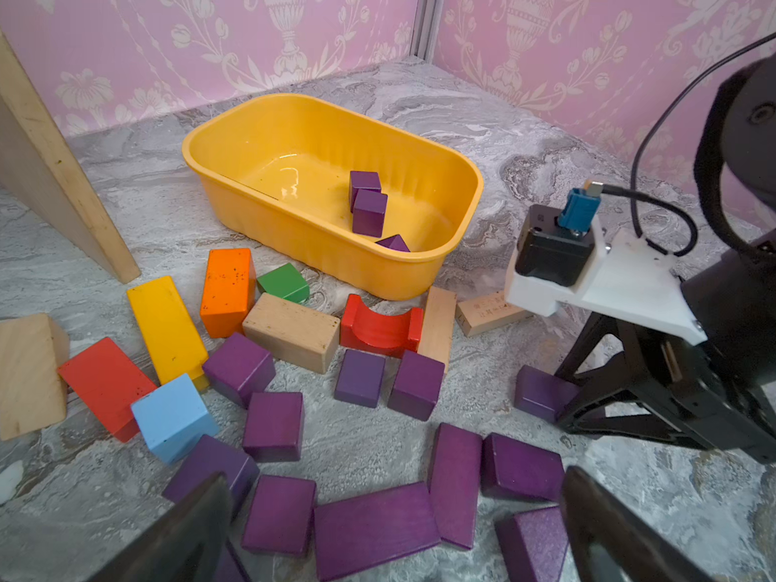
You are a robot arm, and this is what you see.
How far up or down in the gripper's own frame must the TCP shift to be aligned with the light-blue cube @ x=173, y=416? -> Go 2.0 in down.
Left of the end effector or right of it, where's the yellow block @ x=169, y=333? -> Left, as far as I can tell.
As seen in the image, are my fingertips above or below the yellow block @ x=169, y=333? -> The fingertips appear below the yellow block @ x=169, y=333 in the image.
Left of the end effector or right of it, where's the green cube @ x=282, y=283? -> Left, as far as I can tell.
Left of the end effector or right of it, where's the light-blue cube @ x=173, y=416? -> Left, as far as I can tell.
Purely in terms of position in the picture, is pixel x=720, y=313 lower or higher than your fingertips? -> Pixel x=720, y=313 is higher in the picture.
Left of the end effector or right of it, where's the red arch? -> Left, as far as I can tell.
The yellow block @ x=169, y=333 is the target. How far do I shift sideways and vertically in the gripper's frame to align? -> Move the gripper 6.0 in left and 1.4 in down.
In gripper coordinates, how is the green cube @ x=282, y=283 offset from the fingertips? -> The TCP reaches the green cube @ x=282, y=283 after a tool-frame translation of 3.6 in left, 1.0 in down and 7.1 in forward.
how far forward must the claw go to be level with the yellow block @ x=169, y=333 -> Approximately 5.1 in.
